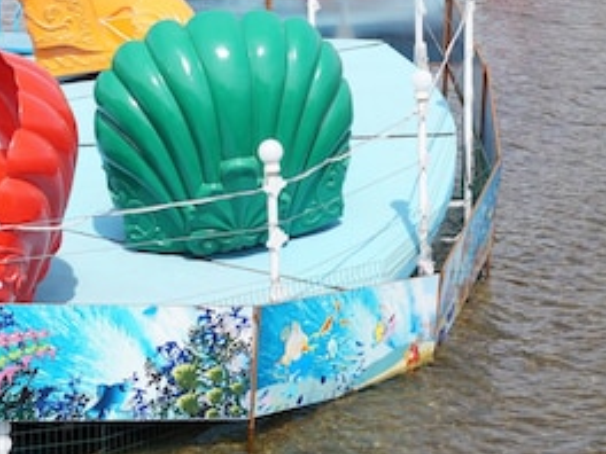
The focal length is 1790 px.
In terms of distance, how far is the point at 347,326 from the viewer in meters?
14.4

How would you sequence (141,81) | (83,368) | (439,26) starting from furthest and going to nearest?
(439,26), (141,81), (83,368)

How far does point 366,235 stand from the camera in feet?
54.4

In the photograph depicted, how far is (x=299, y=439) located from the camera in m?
14.3

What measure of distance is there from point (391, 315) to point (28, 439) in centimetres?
316

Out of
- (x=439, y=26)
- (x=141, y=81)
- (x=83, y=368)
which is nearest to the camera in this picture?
(x=83, y=368)

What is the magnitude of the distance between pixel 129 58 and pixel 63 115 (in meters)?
1.12

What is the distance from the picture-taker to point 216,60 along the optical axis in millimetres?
15564

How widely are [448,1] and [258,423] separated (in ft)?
29.4

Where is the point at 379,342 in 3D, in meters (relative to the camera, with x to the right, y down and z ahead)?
(0.64, 0.96, 14.81)

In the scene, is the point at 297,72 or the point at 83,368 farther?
the point at 297,72

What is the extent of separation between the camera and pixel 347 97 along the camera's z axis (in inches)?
649

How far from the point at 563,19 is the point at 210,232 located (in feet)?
42.4

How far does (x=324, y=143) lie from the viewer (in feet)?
53.4

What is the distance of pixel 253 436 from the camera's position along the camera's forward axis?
14.1 metres

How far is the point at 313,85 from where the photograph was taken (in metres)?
16.0

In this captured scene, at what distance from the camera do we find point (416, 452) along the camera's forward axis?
14115 mm

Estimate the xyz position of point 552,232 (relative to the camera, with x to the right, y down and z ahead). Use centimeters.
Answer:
(259, 6, 1868)

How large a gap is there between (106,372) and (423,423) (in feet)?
9.26

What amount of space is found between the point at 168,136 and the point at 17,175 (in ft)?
6.28

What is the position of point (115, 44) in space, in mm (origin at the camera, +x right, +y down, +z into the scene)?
(-2176, -2122, 20793)

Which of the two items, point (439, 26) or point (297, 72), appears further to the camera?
point (439, 26)
